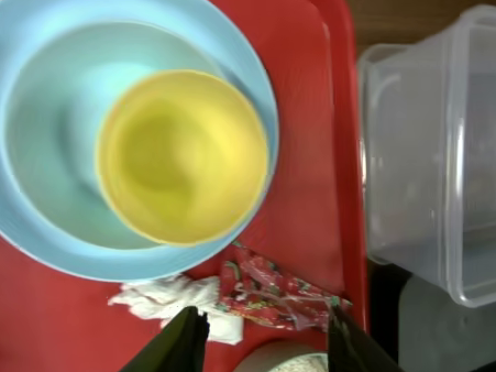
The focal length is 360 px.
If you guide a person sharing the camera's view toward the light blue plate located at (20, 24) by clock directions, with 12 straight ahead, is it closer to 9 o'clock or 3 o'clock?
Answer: 9 o'clock
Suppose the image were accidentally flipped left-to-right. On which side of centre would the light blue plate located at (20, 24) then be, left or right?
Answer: right
